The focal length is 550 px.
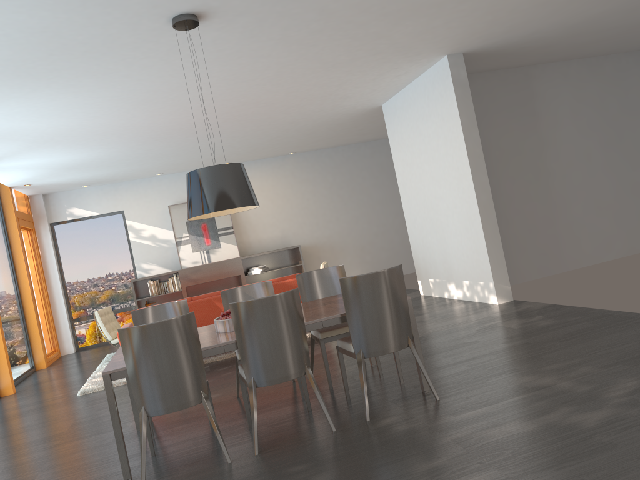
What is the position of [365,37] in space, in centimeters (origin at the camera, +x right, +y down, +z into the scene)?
(46, -200, 561)

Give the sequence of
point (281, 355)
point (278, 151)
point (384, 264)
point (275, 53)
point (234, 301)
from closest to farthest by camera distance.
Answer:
1. point (281, 355)
2. point (234, 301)
3. point (275, 53)
4. point (278, 151)
5. point (384, 264)

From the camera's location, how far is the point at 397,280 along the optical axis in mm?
3831

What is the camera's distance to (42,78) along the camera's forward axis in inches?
194

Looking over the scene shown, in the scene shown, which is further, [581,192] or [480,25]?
[581,192]

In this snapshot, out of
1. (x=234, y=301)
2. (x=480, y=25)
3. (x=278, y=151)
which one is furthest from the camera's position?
(x=278, y=151)

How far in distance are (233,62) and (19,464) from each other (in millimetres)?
4003

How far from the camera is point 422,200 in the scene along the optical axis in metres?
8.26

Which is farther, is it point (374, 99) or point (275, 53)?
point (374, 99)

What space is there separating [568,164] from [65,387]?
25.7 ft

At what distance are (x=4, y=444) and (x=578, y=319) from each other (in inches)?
214

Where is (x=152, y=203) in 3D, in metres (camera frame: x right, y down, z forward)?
(-3.44, -0.65, 11.39)

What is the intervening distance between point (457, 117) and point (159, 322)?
4850 millimetres

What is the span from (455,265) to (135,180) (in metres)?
6.89

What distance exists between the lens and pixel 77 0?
3.70m

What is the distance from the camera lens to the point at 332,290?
525 cm

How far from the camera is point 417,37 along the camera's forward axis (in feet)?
19.4

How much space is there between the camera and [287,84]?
22.0 feet

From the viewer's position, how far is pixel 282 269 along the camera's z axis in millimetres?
11306

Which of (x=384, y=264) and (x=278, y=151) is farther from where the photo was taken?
(x=384, y=264)

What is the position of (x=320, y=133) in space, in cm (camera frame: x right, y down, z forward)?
(2, -191, 1039)

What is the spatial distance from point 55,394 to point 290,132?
5466 mm

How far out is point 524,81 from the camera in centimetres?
831
